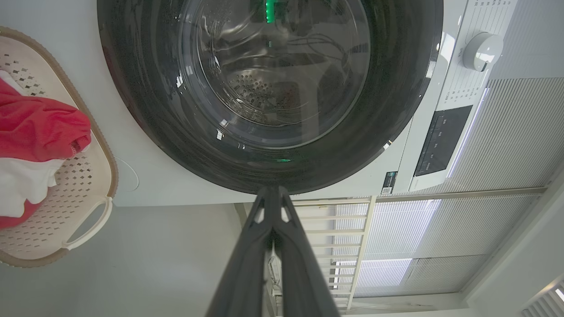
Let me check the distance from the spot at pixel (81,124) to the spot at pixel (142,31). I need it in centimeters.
17.1 centimeters
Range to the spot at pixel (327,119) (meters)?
0.430 meters
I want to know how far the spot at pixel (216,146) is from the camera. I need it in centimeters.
45.2 centimeters
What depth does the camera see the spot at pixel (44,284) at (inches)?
15.9 inches
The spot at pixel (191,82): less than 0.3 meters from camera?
No
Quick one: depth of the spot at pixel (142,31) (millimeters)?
329 millimeters
